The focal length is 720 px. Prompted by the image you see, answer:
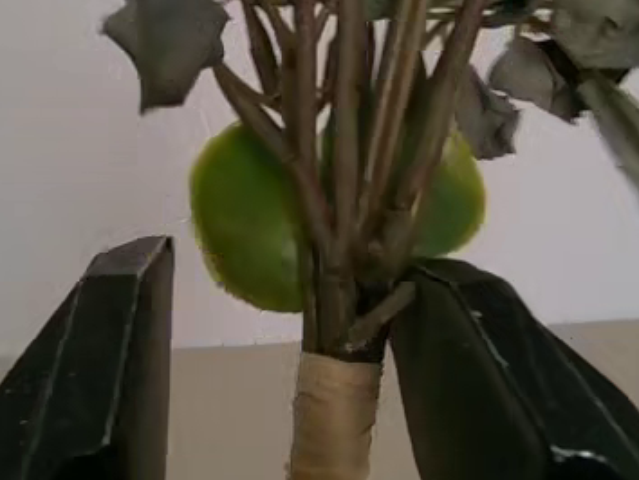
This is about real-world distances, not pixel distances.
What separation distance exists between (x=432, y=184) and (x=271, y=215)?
0.075 feet

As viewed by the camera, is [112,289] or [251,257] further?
[251,257]

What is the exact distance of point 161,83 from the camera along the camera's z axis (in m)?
0.104

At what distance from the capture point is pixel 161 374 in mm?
85

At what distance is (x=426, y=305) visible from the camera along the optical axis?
0.301 ft

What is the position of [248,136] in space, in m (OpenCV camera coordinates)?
(-0.011, -0.016, 0.107)

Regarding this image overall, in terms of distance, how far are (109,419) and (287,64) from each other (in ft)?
0.180

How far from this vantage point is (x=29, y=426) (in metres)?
0.061

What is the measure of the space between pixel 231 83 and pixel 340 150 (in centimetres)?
2.1

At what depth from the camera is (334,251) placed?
9.7 centimetres

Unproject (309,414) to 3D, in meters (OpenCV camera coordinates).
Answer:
(-0.002, 0.024, 0.103)

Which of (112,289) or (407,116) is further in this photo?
(407,116)

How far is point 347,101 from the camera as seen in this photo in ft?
0.313

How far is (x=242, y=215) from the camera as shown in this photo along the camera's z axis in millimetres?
103

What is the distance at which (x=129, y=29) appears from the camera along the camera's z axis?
0.337 feet

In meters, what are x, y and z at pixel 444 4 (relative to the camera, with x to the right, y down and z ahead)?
(0.016, -0.031, 0.095)

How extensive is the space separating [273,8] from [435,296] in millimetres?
43

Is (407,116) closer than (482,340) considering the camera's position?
No

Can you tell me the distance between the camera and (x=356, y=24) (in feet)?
0.305
